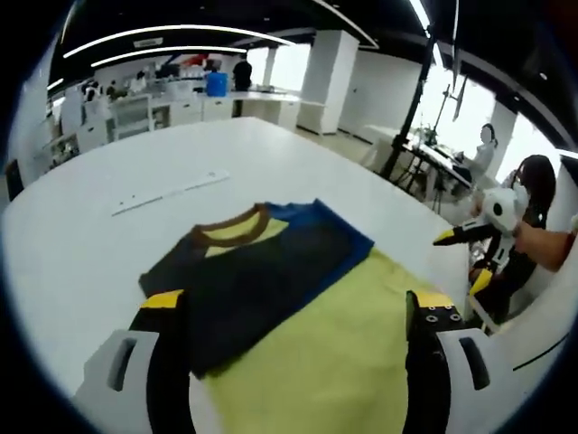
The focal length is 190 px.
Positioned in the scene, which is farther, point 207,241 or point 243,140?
point 243,140

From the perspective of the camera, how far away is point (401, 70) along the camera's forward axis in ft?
9.681

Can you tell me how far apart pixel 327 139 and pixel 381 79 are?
2139 millimetres

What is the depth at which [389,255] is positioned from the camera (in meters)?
0.316

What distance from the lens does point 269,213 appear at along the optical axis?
1.113 feet

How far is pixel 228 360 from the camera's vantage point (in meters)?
0.145

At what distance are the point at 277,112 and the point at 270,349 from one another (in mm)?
2970

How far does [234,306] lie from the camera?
0.619 ft

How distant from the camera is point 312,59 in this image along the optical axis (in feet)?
10.451

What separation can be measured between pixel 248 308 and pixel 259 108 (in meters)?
3.234

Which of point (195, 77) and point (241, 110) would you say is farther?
point (195, 77)

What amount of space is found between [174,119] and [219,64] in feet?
11.620

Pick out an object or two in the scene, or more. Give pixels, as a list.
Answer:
- round white table (99,244)

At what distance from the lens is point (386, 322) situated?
20.8 cm

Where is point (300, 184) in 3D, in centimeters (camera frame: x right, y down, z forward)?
(0.9, -6.8, 45.5)

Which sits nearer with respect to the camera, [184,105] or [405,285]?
[405,285]

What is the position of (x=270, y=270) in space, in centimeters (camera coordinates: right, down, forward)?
(-3.4, 7.6, 24.4)

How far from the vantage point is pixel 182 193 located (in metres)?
0.348
